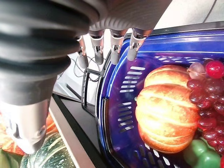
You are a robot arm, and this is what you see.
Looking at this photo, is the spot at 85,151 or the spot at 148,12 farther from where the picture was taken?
The spot at 85,151.

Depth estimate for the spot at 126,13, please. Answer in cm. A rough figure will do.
7 cm.

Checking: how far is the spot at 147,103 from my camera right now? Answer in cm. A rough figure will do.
24 cm.

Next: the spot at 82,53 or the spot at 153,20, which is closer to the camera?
The spot at 153,20.

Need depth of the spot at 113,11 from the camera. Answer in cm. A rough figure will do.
6 cm.

